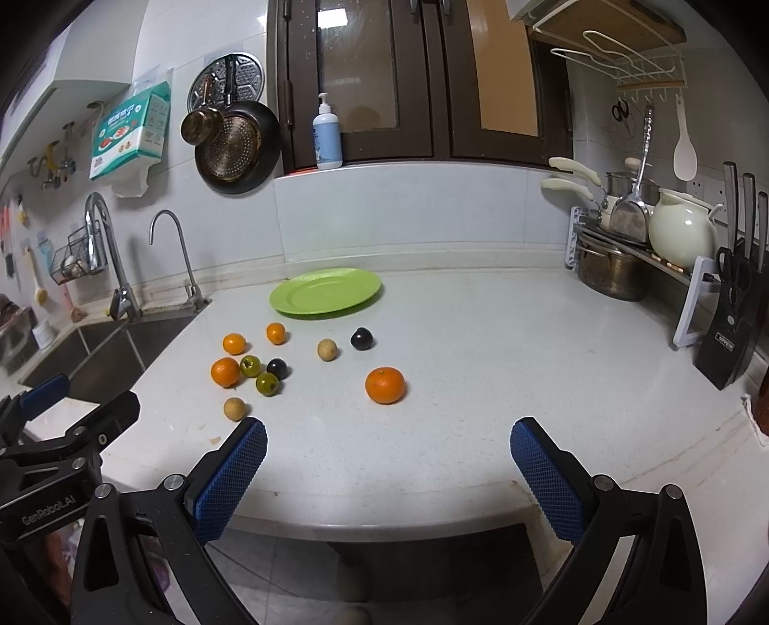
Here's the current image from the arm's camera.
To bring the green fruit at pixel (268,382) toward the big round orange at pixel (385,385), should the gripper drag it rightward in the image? yes
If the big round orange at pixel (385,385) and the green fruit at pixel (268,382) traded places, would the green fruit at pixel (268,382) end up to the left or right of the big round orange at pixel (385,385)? right
